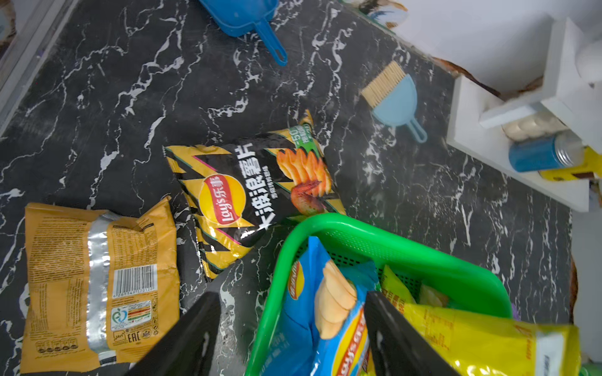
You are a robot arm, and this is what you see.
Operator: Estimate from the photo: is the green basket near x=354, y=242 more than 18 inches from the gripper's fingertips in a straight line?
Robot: no
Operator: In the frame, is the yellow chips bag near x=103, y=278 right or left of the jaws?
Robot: left
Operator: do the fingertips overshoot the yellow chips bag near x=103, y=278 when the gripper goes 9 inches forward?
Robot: yes
